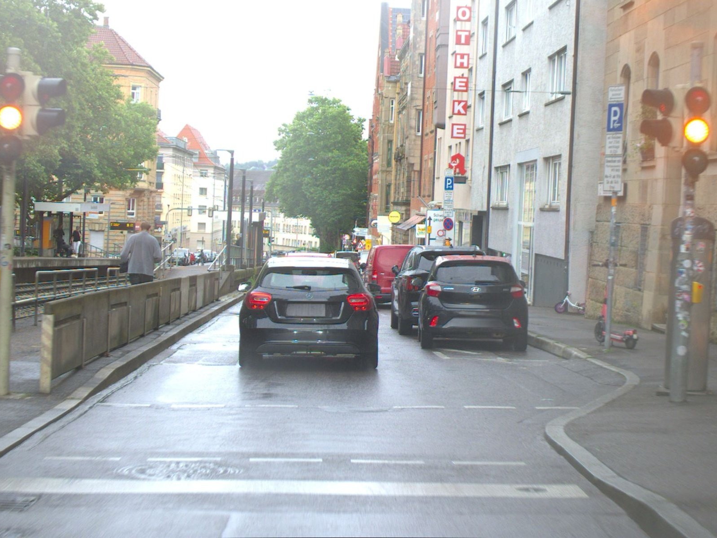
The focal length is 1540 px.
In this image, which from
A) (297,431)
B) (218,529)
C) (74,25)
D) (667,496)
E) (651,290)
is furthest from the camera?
(74,25)

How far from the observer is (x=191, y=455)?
10.2 metres

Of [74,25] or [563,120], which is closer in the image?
[563,120]

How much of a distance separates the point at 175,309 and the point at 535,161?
2292 cm

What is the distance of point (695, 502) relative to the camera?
7739mm

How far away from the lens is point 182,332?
23.4 metres

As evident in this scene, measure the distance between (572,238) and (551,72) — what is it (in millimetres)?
6886

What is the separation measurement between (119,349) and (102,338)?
1497 mm

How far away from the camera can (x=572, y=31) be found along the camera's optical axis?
131 ft

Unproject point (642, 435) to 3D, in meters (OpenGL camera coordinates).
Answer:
(2.05, -1.19, -11.13)

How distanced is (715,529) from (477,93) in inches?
2229

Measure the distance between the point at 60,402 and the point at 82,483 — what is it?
169 inches

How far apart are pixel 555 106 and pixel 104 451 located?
33551 millimetres

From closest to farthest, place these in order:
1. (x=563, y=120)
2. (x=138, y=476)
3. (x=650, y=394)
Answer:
(x=138, y=476)
(x=650, y=394)
(x=563, y=120)

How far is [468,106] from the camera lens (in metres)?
57.6

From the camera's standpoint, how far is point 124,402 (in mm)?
13859

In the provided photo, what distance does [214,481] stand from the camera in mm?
9193

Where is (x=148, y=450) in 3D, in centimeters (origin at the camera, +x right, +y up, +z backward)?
(-142, -121, -1033)

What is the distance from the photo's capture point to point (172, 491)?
340 inches

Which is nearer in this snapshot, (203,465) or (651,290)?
(203,465)

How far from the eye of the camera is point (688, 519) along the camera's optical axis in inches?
300

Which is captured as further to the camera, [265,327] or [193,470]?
[265,327]

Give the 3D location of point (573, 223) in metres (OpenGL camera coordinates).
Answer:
(5.41, 1.12, -38.65)
